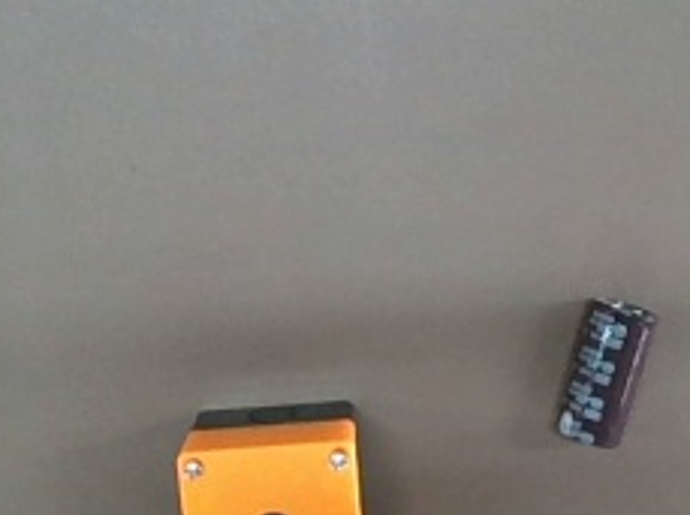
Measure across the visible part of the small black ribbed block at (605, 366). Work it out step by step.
True size: about 6.2 cm
Endpoints: (584, 443), (622, 306)
Apparent size = sqrt((622 - 584)^2 + (443 - 306)^2) = 142 px
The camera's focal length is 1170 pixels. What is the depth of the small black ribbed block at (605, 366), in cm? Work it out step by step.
Depth = focal length * true size / apparent size = 1170 * 6.2 / 142 = 51.1 cm
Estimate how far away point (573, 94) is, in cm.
50.5
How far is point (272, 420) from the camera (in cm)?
50.6
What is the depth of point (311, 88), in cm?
49.9
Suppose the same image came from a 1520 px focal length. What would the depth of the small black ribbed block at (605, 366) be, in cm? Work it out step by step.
Depth = focal length * true size / apparent size = 1520 * 6.2 / 142 = 66.4 cm
